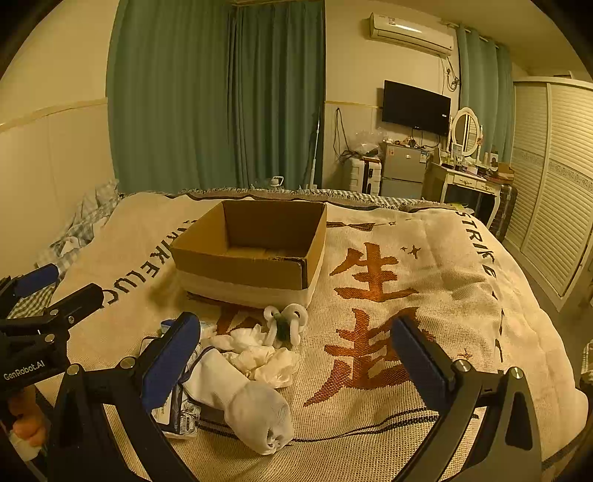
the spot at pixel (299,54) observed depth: 1.64 m
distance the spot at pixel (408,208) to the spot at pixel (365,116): 1.71 m
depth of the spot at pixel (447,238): 0.38 m
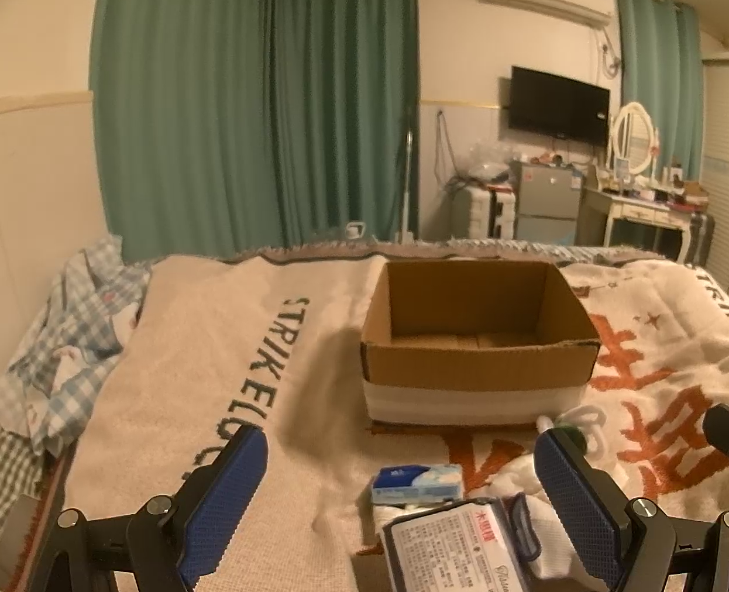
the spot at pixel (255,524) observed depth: 0.21 m
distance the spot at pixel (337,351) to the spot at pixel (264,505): 0.24 m
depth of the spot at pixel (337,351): 0.46 m
